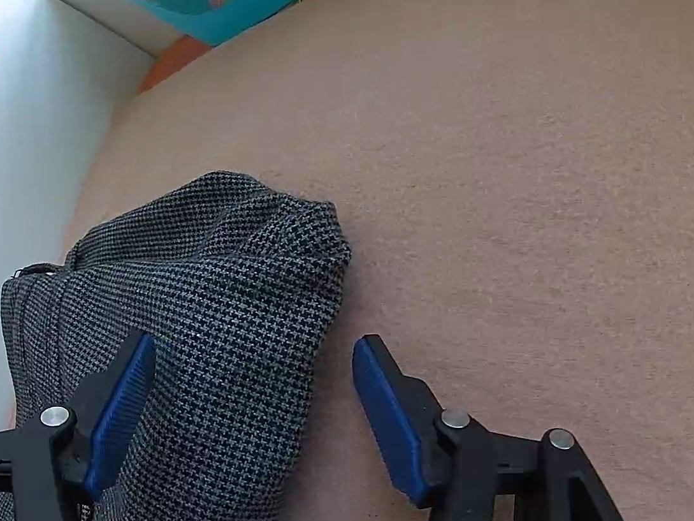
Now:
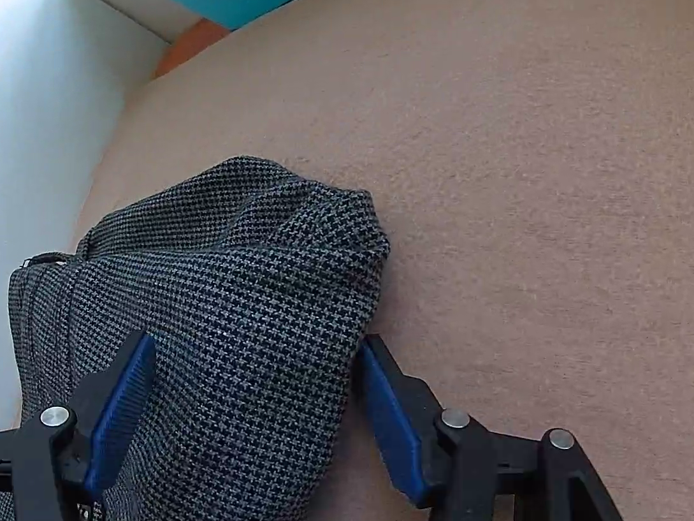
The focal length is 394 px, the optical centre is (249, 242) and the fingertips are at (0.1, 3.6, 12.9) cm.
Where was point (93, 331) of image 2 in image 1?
[81, 336]
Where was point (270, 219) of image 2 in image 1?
[243, 230]
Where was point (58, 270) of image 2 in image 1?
[48, 280]
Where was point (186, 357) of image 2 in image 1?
[165, 357]
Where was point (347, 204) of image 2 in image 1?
[310, 215]
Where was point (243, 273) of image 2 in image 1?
[214, 280]
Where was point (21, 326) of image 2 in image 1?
[13, 333]
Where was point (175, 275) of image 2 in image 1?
[154, 283]
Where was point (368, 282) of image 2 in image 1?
[330, 286]
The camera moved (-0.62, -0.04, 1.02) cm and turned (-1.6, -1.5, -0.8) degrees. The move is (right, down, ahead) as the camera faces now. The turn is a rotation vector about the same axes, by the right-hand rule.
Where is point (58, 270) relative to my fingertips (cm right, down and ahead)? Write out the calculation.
Same point in image 1: (48, 280)
Lens distortion: too large to triangulate
Depth by eye ≈ 18.4 cm
Right of the camera ≈ -9.7 cm
Down from the camera ≈ 1.4 cm
Offset = (right, down, depth) − fingertips = (-9.7, 1.4, 18.4) − (0.1, 3.6, 12.9) = (-9.8, -2.2, 5.5) cm
Between the fingers? no
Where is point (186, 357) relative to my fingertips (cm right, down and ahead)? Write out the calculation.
Same point in image 1: (165, 357)
Lens distortion: too large to triangulate
Depth by eye ≈ 11.2 cm
Right of the camera ≈ -1.9 cm
Down from the camera ≈ 3.4 cm
Offset = (right, down, depth) − fingertips = (-1.9, 3.4, 11.2) − (0.1, 3.6, 12.9) = (-2.0, -0.2, -1.7) cm
Between the fingers? yes
